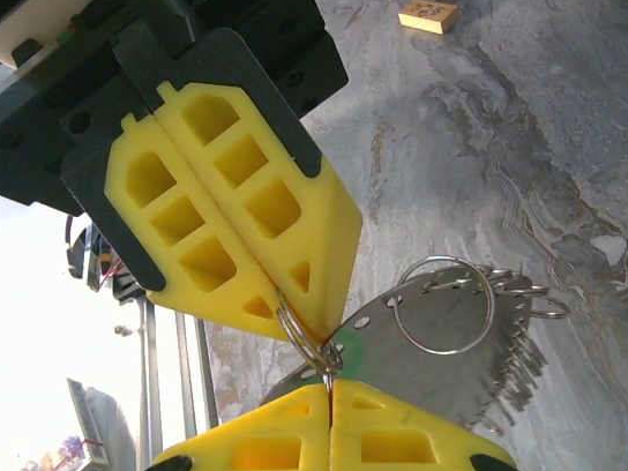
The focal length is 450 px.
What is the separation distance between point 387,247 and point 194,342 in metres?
0.176

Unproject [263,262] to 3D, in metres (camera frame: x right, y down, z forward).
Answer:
(-0.011, 0.006, 0.102)

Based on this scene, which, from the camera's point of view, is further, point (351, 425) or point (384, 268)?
point (384, 268)

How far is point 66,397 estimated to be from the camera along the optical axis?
36.6cm

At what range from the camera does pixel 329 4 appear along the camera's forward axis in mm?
592

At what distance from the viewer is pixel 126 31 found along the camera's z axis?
0.346 ft

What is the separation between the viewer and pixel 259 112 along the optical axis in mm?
102

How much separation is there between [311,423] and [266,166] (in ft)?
0.179

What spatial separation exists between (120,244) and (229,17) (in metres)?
0.071

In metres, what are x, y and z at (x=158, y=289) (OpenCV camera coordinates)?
(-0.036, 0.012, 0.104)

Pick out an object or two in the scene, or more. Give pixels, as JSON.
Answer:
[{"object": "keyring", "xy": [298, 330]}]

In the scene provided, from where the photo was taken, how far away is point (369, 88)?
463mm

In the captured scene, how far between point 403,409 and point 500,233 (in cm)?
26.9

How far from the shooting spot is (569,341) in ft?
0.858

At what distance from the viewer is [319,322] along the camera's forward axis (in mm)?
103

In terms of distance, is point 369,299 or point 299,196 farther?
point 369,299

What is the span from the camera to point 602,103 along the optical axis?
34.2cm

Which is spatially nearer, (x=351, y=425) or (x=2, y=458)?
(x=351, y=425)
